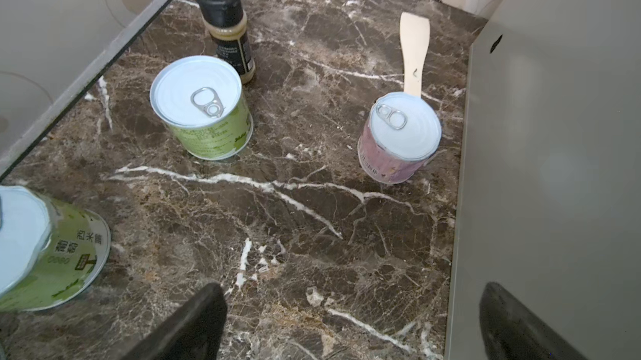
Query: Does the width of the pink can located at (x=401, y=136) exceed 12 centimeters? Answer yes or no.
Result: No
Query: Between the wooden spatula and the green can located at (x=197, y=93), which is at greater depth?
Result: The wooden spatula
